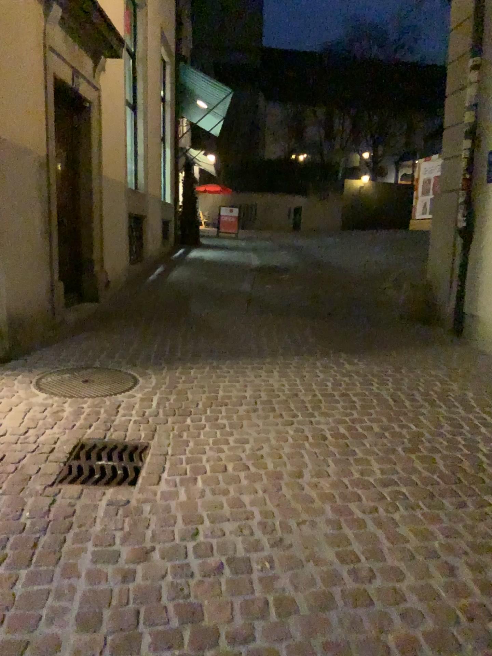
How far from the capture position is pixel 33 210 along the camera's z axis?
449 cm

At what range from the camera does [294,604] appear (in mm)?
1759

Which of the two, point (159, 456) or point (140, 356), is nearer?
point (159, 456)

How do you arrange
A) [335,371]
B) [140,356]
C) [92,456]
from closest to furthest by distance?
[92,456], [335,371], [140,356]

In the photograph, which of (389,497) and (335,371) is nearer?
(389,497)

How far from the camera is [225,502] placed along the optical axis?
7.81 feet

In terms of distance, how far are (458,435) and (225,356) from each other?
1986 mm

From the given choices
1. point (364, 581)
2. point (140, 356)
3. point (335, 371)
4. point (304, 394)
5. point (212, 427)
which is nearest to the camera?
point (364, 581)

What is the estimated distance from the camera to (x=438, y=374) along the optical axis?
414 cm

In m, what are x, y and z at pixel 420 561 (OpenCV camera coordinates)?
(0.64, 0.88, 1.99)

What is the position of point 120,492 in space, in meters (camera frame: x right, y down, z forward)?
(-0.56, 0.77, 2.46)

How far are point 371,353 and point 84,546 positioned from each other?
3.12 m

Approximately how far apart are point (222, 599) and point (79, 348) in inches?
125

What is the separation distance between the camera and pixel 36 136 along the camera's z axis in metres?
4.41

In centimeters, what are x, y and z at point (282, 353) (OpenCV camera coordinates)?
(31, 28, 456)

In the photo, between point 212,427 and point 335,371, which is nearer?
point 212,427

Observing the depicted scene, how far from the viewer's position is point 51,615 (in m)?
1.71

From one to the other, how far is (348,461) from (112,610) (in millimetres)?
1413

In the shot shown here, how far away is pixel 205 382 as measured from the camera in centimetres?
392

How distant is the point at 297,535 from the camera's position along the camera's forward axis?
7.00 feet

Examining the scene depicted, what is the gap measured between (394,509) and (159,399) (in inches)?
70.1

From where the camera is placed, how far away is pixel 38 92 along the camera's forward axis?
4406 millimetres

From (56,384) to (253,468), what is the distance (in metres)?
1.76
